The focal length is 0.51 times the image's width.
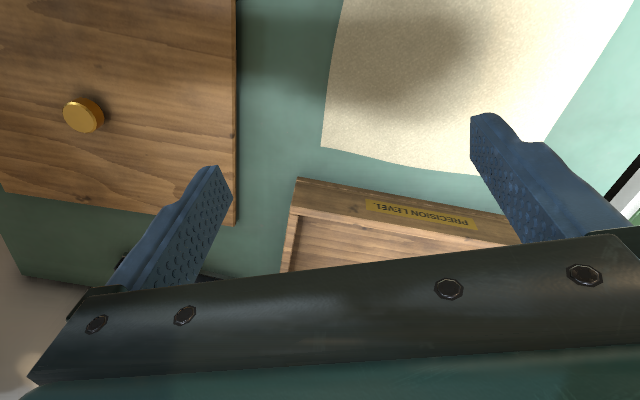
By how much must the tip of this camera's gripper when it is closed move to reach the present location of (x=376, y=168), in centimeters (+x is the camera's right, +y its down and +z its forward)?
(4.7, -1.3, 17.8)

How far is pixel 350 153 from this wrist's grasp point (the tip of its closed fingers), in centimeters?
17.4

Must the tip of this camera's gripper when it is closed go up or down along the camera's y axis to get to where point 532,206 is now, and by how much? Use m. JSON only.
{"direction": "down", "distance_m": 0.019}

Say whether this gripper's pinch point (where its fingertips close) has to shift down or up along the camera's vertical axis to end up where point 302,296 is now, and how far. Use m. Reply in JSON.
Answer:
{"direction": "down", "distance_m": 0.036}

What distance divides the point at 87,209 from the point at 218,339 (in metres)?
0.410

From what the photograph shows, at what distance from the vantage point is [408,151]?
31.6 centimetres

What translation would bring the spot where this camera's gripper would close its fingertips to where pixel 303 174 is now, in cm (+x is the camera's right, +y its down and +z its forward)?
(-2.6, -0.8, 18.8)

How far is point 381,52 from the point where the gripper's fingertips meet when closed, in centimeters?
15.8

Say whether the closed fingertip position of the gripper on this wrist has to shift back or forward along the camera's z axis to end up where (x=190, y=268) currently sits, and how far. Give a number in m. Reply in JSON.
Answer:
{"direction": "back", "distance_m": 0.029}

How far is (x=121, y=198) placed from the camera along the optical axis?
35.6 centimetres

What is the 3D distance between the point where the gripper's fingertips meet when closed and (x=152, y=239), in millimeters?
82

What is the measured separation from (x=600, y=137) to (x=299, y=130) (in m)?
0.268

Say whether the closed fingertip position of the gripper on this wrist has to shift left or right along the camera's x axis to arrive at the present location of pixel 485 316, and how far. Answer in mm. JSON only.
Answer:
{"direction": "right", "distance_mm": 17}

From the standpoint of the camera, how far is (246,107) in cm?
30.2

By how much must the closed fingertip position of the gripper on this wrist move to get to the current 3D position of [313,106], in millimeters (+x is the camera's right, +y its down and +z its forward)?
(-15, -65, 146)

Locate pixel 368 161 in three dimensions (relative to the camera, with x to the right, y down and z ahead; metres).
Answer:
(0.047, -0.037, 0.326)

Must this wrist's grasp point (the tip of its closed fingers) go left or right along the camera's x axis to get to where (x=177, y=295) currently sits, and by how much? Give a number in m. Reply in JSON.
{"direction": "left", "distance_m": 0.039}

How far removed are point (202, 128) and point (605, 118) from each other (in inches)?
13.82

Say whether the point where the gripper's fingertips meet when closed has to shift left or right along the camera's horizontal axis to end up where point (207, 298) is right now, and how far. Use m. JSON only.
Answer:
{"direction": "left", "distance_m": 0.032}

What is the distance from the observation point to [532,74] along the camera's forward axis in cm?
27.0
